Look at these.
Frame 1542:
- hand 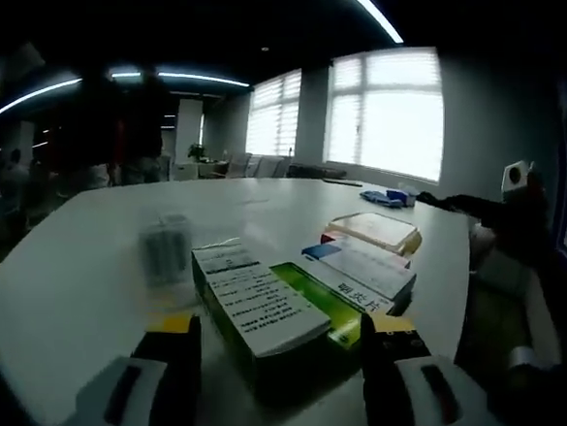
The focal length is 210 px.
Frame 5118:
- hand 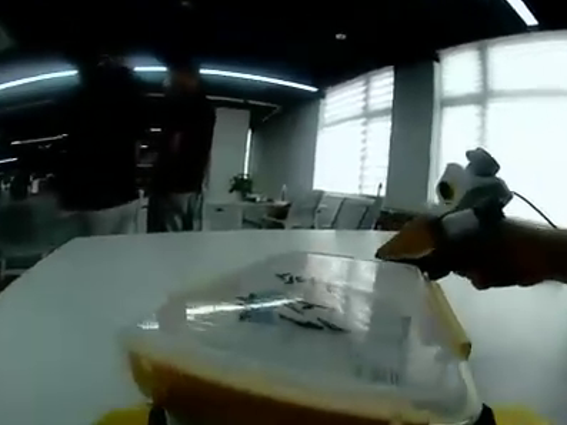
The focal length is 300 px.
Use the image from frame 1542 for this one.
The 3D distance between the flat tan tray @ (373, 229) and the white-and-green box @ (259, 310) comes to 354 mm.
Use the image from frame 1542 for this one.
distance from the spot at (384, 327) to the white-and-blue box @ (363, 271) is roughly 134 mm
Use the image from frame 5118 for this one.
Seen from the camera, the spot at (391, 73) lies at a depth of 3542 mm.
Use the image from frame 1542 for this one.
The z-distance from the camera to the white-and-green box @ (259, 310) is 109 mm.
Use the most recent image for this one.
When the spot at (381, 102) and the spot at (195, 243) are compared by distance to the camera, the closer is the spot at (195, 243).
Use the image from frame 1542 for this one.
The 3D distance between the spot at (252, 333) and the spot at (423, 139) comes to 2632 mm.
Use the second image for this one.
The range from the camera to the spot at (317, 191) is 3340 mm.
